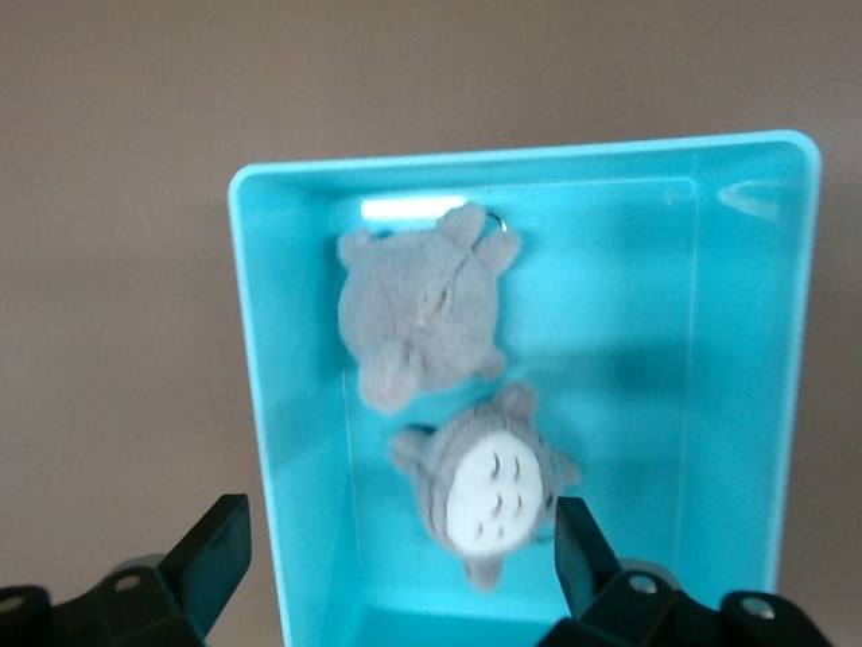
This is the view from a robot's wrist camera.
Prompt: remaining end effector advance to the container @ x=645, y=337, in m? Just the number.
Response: 0.155

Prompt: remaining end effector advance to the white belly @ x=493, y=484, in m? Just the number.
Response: 0.112

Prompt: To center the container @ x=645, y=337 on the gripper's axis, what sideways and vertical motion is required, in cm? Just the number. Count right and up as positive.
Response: +13.7, +4.4

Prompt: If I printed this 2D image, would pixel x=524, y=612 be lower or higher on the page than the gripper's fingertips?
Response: lower

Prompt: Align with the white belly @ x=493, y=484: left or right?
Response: right

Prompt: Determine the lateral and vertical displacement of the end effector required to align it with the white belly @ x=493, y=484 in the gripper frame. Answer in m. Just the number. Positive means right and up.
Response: +0.041, -0.030

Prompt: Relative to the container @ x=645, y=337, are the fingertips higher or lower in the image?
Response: lower

